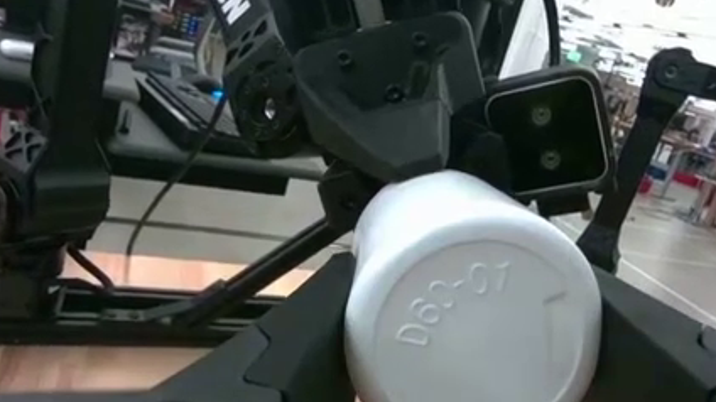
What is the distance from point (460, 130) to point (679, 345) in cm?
14.0

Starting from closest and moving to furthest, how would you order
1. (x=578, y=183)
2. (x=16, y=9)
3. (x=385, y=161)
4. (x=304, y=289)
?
1. (x=304, y=289)
2. (x=385, y=161)
3. (x=578, y=183)
4. (x=16, y=9)

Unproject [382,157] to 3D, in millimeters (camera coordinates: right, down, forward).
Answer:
(7, -11, 145)

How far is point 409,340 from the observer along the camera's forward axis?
0.08 meters

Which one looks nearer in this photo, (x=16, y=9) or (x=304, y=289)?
(x=304, y=289)

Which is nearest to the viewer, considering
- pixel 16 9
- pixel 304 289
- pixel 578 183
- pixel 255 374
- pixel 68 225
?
pixel 255 374

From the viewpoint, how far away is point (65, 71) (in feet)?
1.34

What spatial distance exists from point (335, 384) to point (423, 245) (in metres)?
0.02

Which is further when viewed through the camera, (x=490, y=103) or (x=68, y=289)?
(x=68, y=289)

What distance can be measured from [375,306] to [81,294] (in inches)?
21.10

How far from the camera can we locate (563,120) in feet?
0.66

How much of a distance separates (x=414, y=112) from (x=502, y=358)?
0.282 ft

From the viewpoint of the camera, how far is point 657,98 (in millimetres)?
581

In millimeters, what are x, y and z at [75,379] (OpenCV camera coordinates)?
(-240, 152, 495)

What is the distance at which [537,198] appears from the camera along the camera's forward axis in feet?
0.66

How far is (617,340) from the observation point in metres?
0.08

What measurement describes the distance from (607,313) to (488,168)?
0.396 feet

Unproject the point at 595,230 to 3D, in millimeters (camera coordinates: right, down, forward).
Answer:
(296, 37, 656)

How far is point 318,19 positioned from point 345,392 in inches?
5.00

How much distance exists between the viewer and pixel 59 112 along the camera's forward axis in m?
0.42

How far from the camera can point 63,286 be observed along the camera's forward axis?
1.728ft

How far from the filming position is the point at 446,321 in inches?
3.30

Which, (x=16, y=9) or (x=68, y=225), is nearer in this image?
(x=68, y=225)
